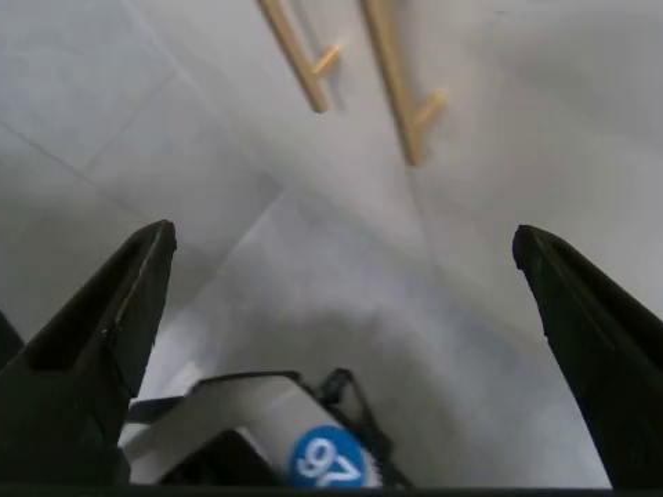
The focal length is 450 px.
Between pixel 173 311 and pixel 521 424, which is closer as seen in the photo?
pixel 521 424

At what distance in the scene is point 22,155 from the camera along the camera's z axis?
0.544 metres

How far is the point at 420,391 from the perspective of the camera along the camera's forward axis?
744mm

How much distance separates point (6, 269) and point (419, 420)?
0.661 metres

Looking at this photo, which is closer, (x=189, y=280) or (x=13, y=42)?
(x=13, y=42)

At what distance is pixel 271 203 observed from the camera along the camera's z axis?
0.938 m

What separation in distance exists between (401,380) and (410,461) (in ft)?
0.409

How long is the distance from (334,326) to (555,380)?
1.187ft

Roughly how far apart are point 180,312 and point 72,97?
511 mm

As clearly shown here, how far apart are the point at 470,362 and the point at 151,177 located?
1.922 feet

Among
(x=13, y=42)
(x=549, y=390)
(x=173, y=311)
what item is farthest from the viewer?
(x=173, y=311)

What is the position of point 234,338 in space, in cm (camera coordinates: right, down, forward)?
(-19.3, 17.9, 89.1)

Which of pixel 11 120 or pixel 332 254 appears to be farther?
pixel 332 254

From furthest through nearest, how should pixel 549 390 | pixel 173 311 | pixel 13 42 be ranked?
1. pixel 173 311
2. pixel 549 390
3. pixel 13 42

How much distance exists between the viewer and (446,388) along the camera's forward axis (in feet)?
2.397

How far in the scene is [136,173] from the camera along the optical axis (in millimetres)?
682

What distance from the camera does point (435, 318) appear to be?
767 millimetres

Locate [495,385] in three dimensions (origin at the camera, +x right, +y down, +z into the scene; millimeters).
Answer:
(252, 212, 706)

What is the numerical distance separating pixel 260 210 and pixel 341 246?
0.192 meters

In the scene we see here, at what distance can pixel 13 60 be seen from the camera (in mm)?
473

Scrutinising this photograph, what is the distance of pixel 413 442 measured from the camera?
72.5 centimetres

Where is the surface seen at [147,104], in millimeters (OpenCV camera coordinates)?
(-252, -198, 608)

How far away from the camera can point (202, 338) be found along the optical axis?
915 millimetres
